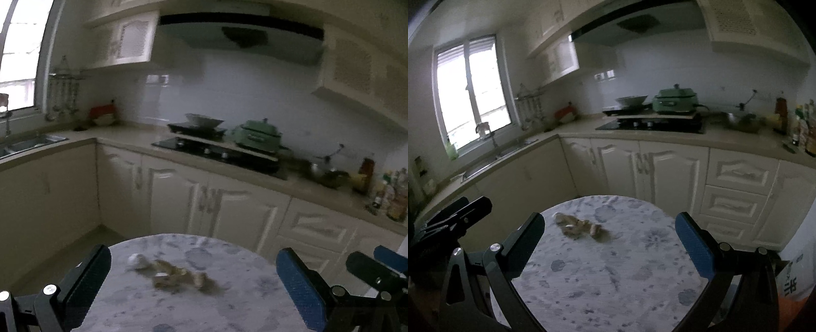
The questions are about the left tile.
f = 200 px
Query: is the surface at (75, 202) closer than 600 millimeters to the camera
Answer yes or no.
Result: no
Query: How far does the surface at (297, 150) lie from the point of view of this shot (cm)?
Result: roughly 144.6 centimeters
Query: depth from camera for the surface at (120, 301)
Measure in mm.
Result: roughly 275 millimeters
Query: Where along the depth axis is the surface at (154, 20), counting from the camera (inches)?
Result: roughly 49.4 inches
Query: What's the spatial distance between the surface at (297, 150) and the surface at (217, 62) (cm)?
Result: roughly 92.4 centimeters
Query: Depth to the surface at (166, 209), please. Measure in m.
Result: roughly 1.237 meters
